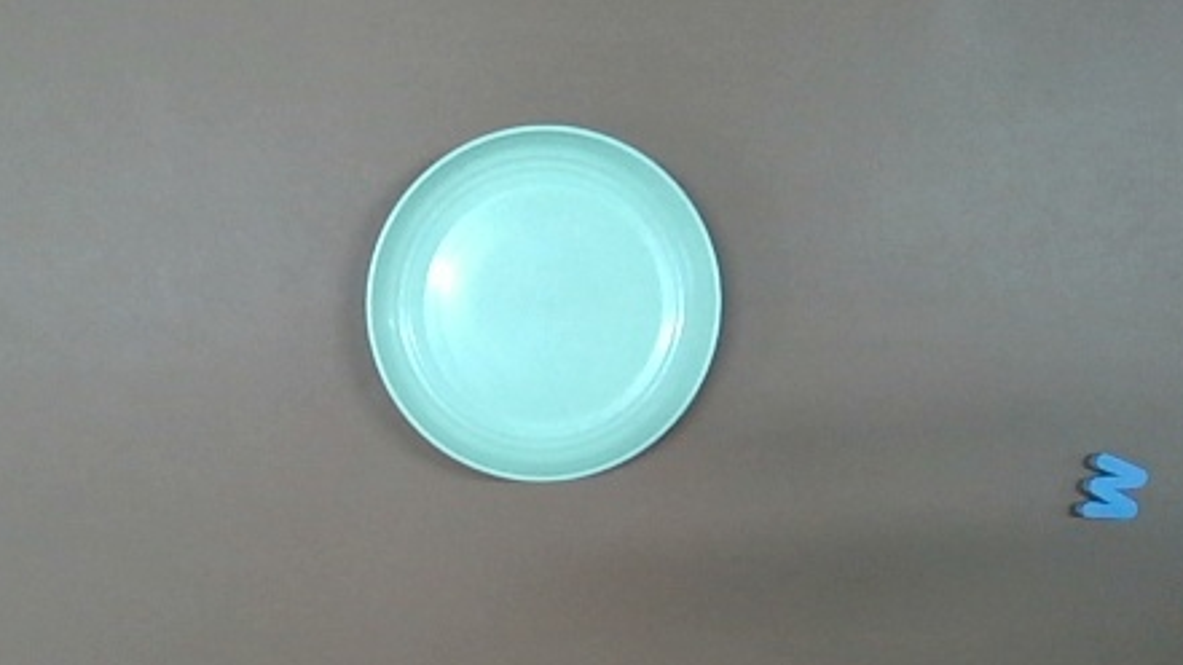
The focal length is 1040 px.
Which half of the frame is the worse place to drop a tool that must not touch the blue zigzag letter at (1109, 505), left or right?
right
Starting from the middle of the photo, should the arm slide left or right to touch the blue zigzag letter?
right
